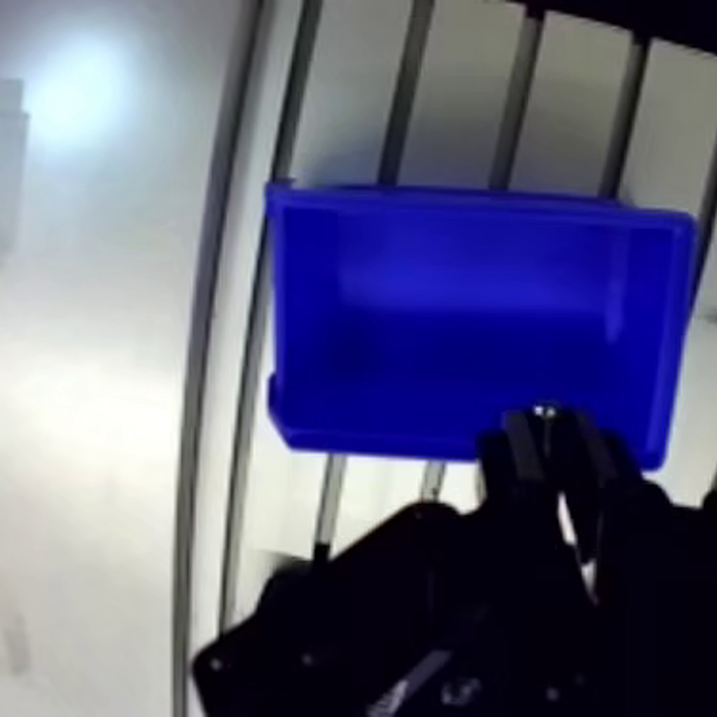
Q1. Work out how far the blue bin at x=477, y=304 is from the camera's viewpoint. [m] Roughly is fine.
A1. 0.34 m

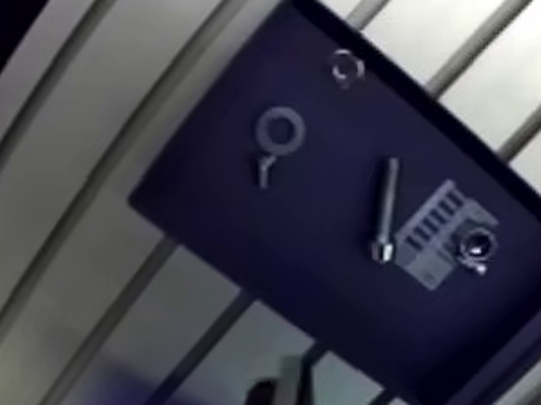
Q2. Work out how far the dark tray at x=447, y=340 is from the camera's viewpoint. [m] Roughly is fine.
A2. 0.38 m

